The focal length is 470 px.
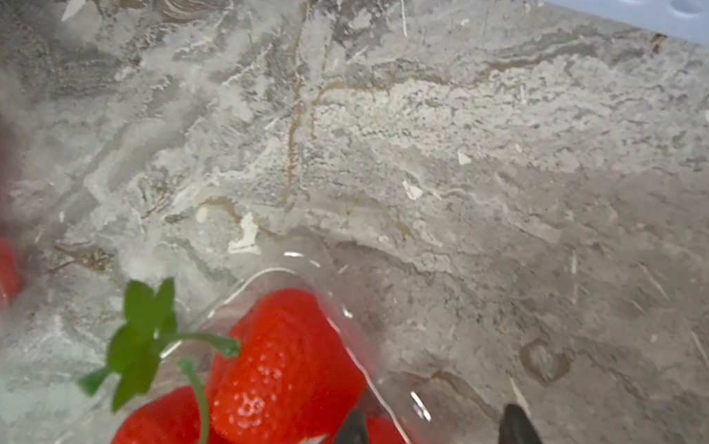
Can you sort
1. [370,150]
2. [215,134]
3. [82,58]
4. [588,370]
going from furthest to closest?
[82,58]
[215,134]
[370,150]
[588,370]

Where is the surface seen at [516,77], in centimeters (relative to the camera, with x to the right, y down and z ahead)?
(5.4, -4.5, 14.5)

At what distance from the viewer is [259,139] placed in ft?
0.58

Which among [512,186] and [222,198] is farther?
[222,198]

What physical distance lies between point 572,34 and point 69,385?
0.21m

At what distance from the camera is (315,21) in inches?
6.76

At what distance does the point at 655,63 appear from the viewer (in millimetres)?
130

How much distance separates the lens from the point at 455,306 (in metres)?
0.15

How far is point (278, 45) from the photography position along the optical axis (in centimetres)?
17.6

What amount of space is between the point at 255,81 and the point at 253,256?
5.9 centimetres

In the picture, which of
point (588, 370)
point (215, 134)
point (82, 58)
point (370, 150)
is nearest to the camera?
point (588, 370)

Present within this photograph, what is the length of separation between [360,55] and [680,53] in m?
0.11

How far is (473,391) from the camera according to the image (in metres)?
0.15

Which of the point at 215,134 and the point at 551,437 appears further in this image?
the point at 215,134

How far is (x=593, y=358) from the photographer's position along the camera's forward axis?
0.442 feet

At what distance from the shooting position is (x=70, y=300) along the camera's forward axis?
0.20m

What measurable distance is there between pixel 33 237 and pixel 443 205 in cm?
16.0

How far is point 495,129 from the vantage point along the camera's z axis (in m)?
0.15

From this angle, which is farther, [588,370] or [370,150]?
[370,150]

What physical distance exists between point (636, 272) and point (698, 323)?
2.1cm

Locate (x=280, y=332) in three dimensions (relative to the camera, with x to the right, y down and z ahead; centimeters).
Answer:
(-1.9, 2.8, 14.0)

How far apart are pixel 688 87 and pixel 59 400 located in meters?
0.24

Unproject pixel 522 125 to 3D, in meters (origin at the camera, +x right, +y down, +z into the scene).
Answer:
(0.055, -0.029, 0.144)
